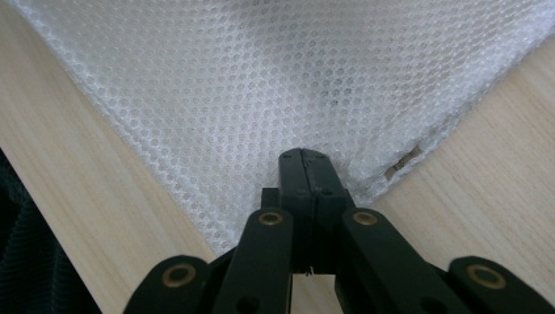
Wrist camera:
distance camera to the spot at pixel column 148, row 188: 120 millimeters
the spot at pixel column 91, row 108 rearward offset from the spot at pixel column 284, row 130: 23 millimeters
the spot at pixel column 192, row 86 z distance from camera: 119 millimeters
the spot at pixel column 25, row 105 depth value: 130 millimeters
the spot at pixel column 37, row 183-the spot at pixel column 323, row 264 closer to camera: the spot at pixel column 323, row 264
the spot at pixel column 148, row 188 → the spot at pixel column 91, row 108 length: 46 millimeters
